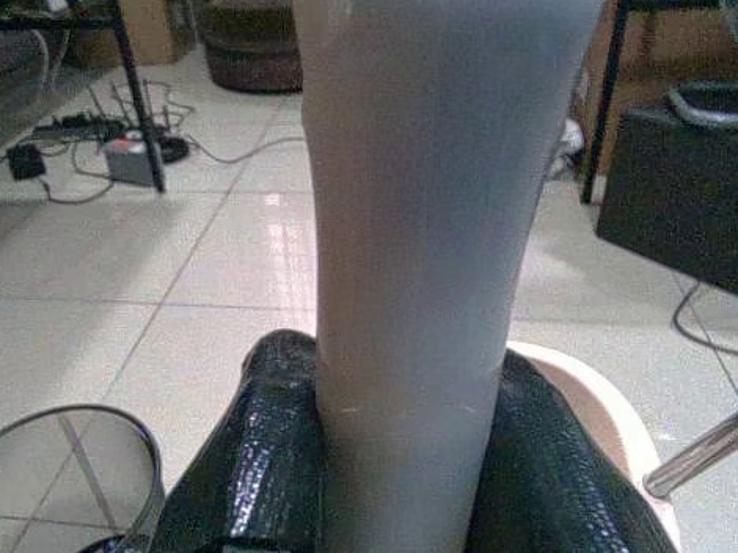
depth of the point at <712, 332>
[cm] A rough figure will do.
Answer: Maybe 116 cm.
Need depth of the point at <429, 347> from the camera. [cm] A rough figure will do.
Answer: I'd say 6 cm.
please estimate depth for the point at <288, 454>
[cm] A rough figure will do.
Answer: That's 6 cm.
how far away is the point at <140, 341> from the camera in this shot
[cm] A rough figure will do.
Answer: Maybe 116 cm.
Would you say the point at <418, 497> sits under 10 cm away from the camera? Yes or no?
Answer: yes
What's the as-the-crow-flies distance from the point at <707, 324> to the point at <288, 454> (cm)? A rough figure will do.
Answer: I get 127 cm.
